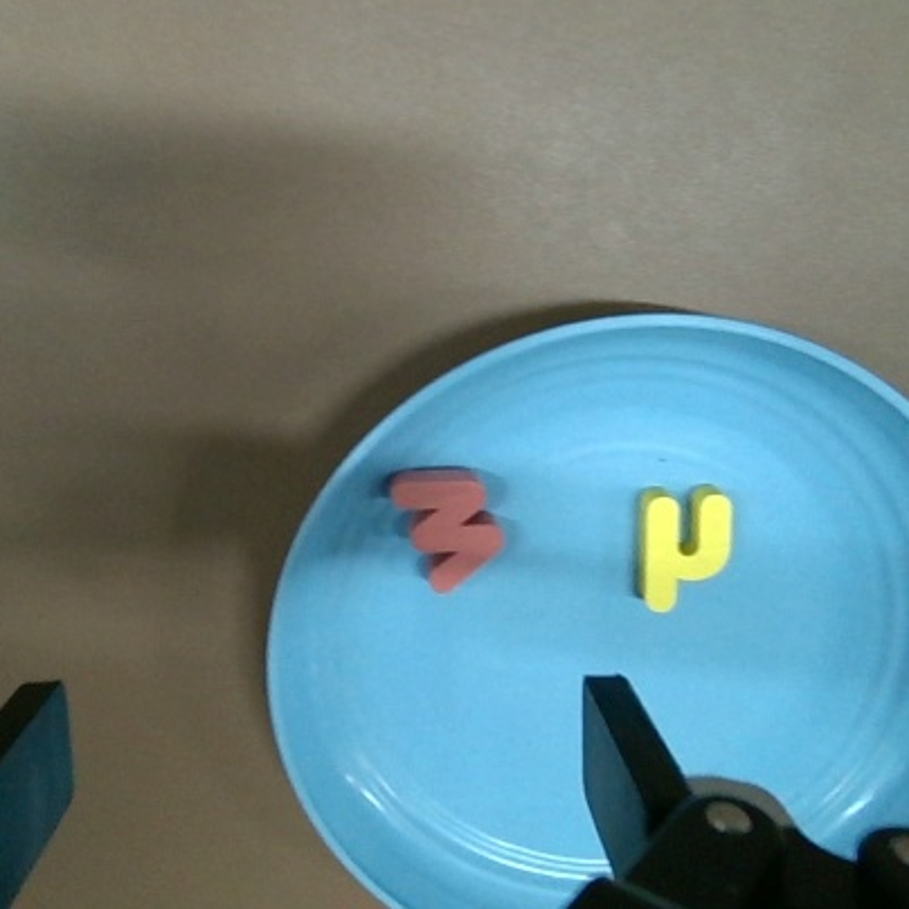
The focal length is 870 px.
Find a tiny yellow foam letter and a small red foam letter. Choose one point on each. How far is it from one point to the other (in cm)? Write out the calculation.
Tiny yellow foam letter: at (667, 561), depth ≈ 23.5 cm
Small red foam letter: at (453, 527), depth ≈ 23.5 cm
Offset across the image ≈ 5.9 cm
Depth offset = 23.5 - 23.5 = 0.0 cm
Distance = √(offset across the image² + depth offset²) = √(5.9² + 0.0²) = 5.9 cm
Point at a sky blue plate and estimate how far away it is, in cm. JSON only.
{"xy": [833, 673], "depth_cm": 24.8}
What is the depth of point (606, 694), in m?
0.139
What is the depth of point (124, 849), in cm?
27.1
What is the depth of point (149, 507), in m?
0.247
